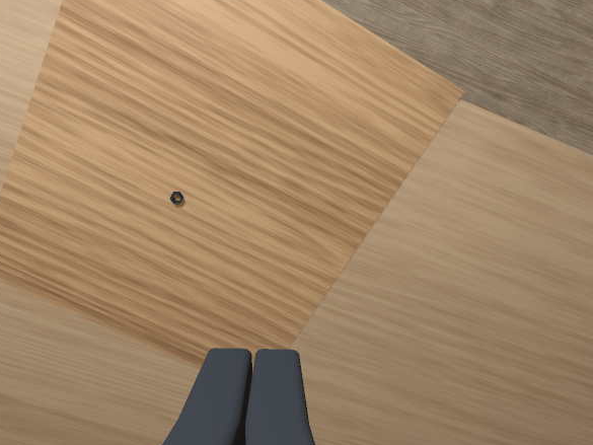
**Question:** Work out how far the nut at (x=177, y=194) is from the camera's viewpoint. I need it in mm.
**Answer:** 372 mm.

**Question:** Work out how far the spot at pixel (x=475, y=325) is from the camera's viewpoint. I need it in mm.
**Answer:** 430 mm.

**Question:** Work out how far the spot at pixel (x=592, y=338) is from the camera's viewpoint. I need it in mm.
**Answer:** 435 mm.

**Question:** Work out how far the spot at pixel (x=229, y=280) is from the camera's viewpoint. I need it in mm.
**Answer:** 410 mm.

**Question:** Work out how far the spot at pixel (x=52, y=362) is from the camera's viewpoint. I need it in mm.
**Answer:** 448 mm.

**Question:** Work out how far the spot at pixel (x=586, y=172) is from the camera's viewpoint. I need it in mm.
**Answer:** 371 mm.

